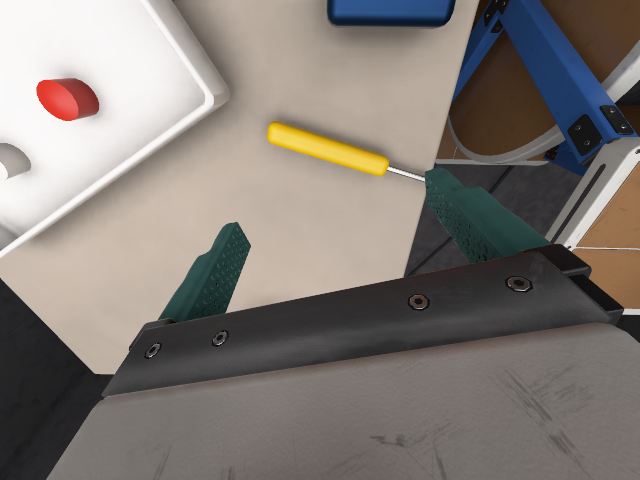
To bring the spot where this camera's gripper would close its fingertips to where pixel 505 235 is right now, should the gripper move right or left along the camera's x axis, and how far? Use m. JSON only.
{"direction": "right", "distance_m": 0.054}

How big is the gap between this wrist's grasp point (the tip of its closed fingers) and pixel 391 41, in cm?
17.8

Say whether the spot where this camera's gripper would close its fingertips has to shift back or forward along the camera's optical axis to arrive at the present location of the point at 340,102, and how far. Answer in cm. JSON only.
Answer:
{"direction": "forward", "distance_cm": 9.5}

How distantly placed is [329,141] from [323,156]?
15mm

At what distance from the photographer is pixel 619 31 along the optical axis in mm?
293

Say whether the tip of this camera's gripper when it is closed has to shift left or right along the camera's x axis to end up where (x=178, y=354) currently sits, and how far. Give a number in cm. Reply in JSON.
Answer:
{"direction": "left", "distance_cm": 4.2}

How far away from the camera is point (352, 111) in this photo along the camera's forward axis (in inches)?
9.88

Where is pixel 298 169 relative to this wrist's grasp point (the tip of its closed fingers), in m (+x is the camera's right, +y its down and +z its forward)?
(-0.030, -0.063, 0.134)

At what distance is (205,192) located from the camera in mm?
303

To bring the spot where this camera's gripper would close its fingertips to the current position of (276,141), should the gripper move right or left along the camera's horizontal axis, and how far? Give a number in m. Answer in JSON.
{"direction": "left", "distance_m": 0.048}

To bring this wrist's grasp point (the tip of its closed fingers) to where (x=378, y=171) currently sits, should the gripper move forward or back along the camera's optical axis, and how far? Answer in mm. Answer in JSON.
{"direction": "forward", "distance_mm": 114}

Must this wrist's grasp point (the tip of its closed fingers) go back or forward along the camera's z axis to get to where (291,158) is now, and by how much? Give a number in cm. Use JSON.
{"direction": "forward", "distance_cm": 12.7}

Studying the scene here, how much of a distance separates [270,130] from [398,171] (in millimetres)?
139

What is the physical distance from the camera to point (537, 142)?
1.325ft

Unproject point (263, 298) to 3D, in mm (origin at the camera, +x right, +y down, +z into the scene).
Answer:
(-91, 94, 410)

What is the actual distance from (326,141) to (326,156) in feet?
0.047

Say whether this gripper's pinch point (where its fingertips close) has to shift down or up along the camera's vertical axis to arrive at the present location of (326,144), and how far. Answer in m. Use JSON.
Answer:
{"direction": "up", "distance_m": 0.078}

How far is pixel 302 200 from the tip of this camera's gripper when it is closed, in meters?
0.161

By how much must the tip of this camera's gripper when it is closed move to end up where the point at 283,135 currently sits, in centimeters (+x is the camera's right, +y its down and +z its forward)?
(-4.1, -8.4, 9.4)

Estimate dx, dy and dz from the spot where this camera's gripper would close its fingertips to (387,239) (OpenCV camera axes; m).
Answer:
(0.085, 0.016, 0.188)
